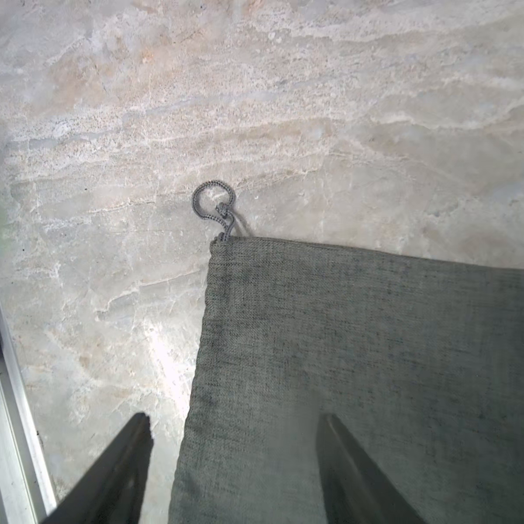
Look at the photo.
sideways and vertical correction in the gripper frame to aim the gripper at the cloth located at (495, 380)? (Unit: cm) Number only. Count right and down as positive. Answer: 13.9, 3.6
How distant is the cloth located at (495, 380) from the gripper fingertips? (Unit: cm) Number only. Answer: 15.3
